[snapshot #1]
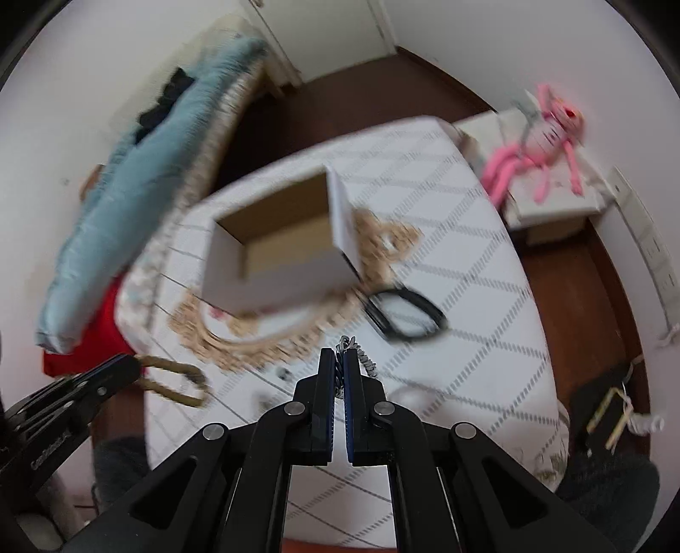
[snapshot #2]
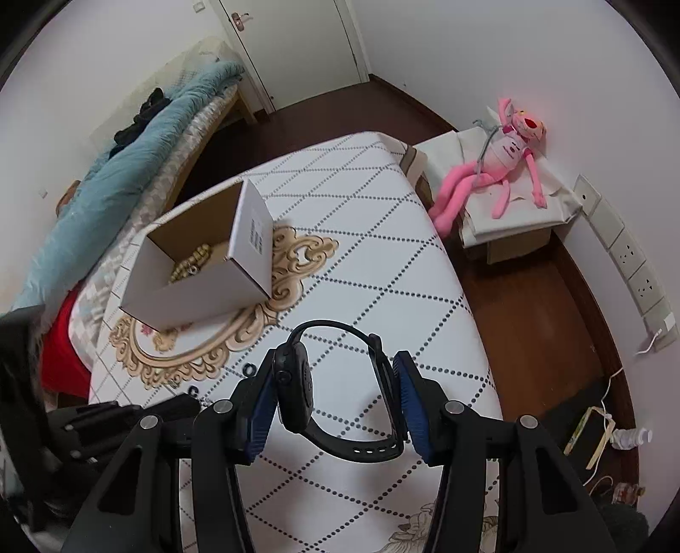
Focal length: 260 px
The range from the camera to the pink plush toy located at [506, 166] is 0.525 m.
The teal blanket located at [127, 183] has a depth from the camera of 0.476 m.
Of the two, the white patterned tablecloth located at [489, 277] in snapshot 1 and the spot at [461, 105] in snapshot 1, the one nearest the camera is the white patterned tablecloth located at [489, 277] in snapshot 1.
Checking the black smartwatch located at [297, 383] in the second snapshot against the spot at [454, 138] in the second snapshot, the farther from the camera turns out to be the spot at [454, 138] in the second snapshot.
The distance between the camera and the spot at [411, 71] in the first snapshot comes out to 1.270 m.
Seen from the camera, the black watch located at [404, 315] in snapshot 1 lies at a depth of 0.246 m.
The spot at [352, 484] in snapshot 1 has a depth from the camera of 0.195 m.
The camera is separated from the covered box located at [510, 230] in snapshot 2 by 0.485 m.
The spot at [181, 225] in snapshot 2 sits 0.286 m from the camera.
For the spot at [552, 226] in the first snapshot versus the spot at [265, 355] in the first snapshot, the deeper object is the spot at [552, 226] in the first snapshot.
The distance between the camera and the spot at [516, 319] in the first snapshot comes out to 0.202 m.
